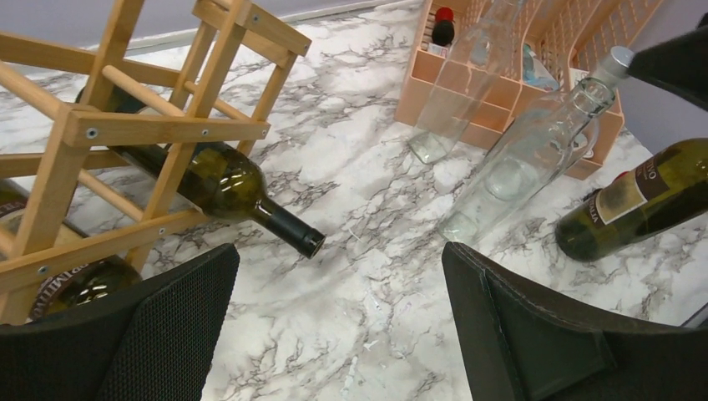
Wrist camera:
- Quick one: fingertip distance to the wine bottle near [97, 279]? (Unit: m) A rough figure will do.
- 0.25 m.
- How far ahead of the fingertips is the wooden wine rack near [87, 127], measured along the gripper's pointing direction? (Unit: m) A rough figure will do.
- 0.09 m.
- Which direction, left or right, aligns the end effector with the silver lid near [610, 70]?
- Right.
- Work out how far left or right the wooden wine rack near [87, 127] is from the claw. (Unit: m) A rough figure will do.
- Left 0.15 m.
